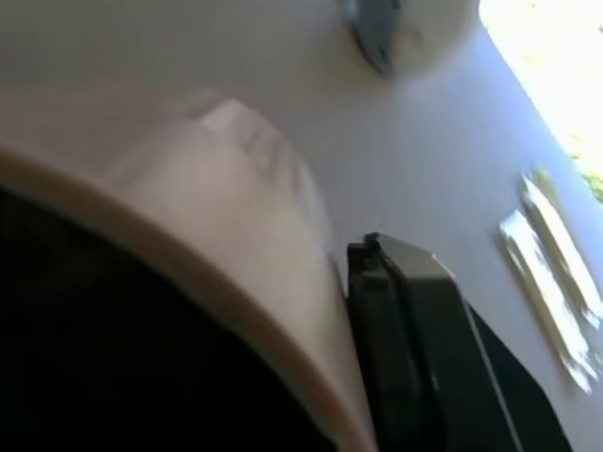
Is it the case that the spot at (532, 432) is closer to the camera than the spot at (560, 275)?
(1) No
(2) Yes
2

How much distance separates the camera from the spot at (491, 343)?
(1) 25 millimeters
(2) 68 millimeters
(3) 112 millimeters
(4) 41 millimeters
2

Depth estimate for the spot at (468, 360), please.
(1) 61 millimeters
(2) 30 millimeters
1

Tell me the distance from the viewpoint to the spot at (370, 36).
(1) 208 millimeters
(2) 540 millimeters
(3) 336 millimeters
3

